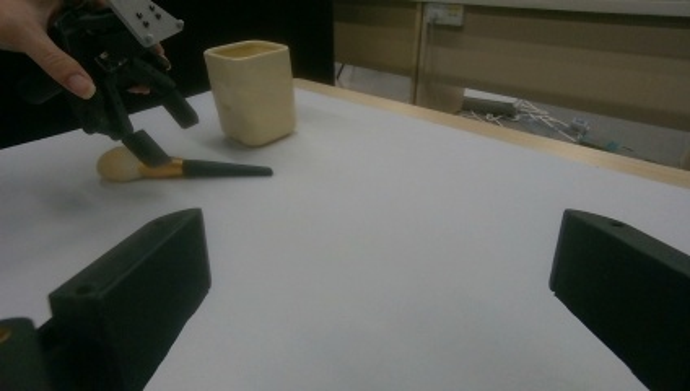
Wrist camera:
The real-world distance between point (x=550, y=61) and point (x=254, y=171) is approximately 56.3 inches.
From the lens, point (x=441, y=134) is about 18.1 inches away.
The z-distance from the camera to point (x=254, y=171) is 14.9 inches.
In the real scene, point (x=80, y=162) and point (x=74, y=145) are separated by 2.1 inches, point to point.
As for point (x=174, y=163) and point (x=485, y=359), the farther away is point (x=174, y=163).
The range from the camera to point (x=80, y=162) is 16.2 inches.
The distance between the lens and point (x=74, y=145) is 17.5 inches.
